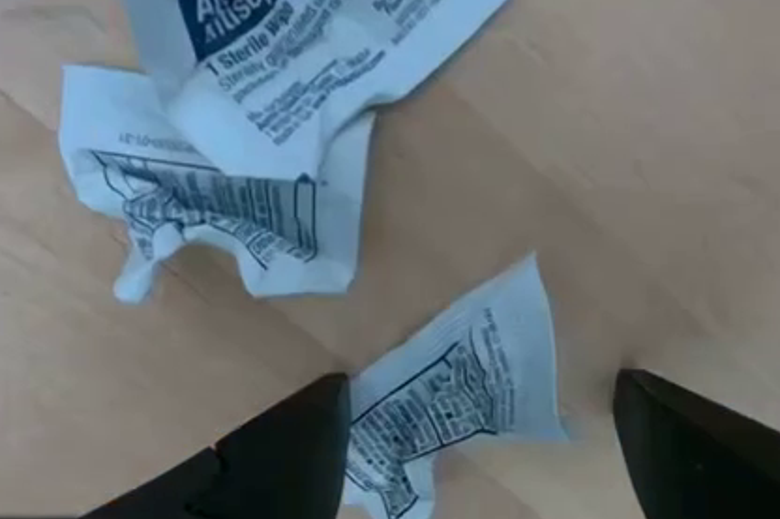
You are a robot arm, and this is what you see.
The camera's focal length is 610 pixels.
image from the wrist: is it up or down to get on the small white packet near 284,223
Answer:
up
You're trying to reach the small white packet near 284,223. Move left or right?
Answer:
left
